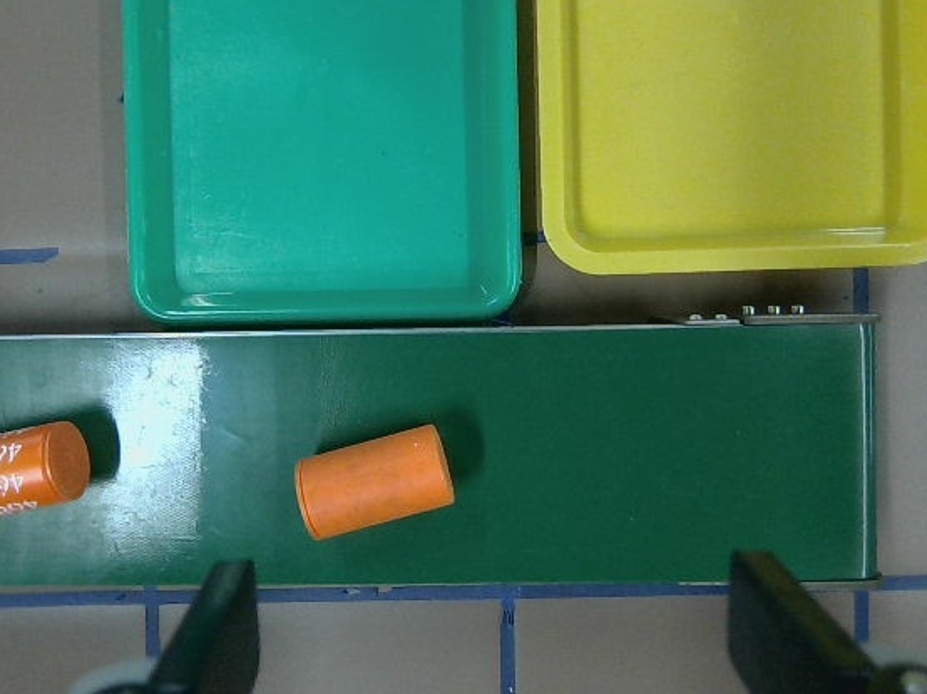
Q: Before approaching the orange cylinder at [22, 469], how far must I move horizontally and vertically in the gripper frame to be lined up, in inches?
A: 9.5 inches to the left and 2.8 inches down
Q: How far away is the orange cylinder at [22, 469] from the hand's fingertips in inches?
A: 14.4 inches
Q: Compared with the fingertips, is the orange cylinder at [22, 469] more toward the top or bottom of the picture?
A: top
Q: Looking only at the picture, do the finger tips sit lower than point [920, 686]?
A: no
